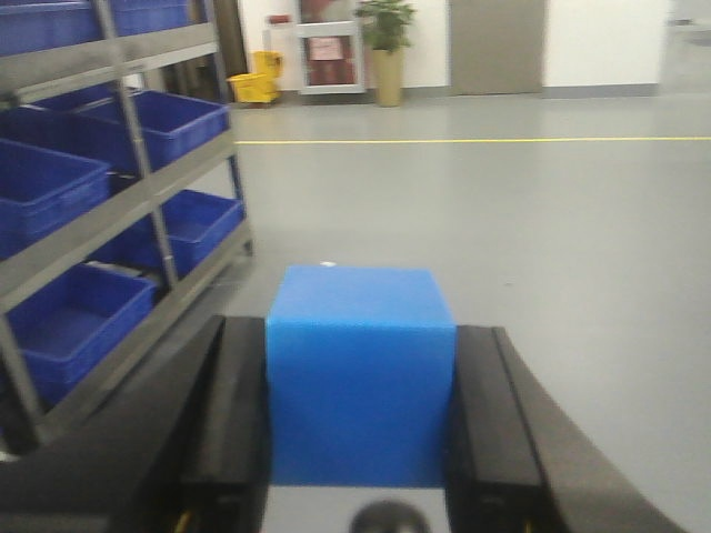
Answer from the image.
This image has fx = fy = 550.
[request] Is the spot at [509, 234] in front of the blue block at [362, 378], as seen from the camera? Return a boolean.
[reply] false
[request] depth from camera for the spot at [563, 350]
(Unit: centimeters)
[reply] 169.1 cm
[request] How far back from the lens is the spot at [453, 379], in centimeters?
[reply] 10.0 cm
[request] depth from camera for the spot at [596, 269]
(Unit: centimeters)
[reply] 210.4 cm
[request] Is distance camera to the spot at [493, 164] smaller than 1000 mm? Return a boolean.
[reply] false
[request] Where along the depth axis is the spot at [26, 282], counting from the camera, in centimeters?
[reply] 108.9 cm
